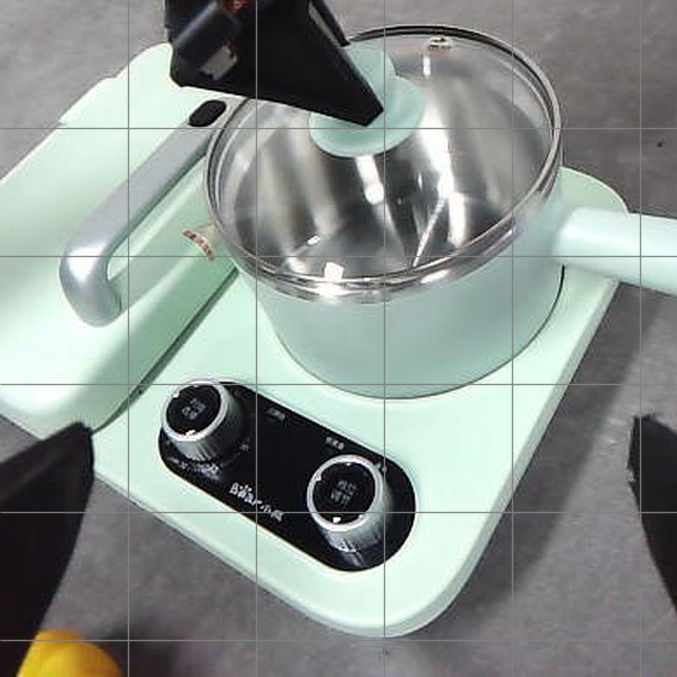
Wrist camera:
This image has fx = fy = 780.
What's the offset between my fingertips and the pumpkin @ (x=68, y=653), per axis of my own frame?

4.9 inches left, 8.1 inches down and 5.8 inches forward

